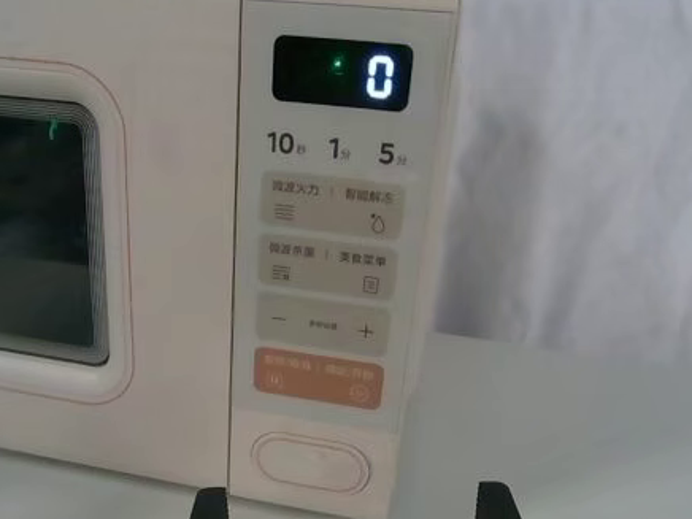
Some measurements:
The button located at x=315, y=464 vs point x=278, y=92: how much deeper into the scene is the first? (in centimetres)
Relative to point x=278, y=92, the button located at x=315, y=464 is further back by 4.9 cm.
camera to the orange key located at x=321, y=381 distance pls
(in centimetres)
The z-distance from the camera to the orange key located at x=321, y=381 is 27.5 cm.
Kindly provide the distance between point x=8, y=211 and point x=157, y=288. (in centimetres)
The direct distance between point x=8, y=211 and point x=157, y=288 works out to 7.8 cm.
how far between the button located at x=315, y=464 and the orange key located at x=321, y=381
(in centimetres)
Straight-line distance, the button located at x=315, y=464 to the orange key located at x=321, y=381: 4.5 cm.
